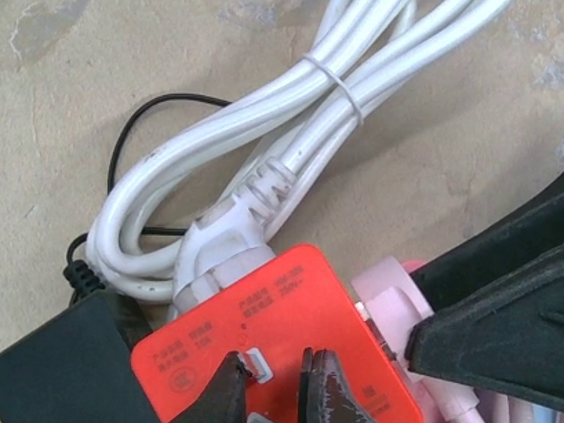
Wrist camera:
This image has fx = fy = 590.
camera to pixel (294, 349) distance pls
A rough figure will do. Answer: 0.15 metres
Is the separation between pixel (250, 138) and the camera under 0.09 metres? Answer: No
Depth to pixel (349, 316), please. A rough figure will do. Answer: 0.15 metres
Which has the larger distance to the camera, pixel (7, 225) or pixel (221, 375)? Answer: Pixel (7, 225)
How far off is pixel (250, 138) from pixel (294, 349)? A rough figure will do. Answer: 0.07 metres
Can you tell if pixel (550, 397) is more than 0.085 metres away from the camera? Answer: Yes
